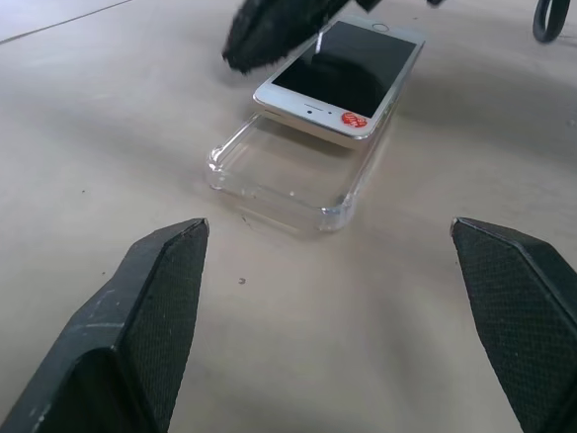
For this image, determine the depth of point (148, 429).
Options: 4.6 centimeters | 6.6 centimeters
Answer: 6.6 centimeters
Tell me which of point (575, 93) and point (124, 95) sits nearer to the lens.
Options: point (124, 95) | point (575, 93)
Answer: point (124, 95)
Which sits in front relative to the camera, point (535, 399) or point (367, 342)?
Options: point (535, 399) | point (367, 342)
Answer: point (535, 399)
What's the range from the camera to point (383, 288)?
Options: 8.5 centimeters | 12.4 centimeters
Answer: 12.4 centimeters
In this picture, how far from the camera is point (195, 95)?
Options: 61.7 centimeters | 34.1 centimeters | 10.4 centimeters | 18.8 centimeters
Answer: 18.8 centimeters
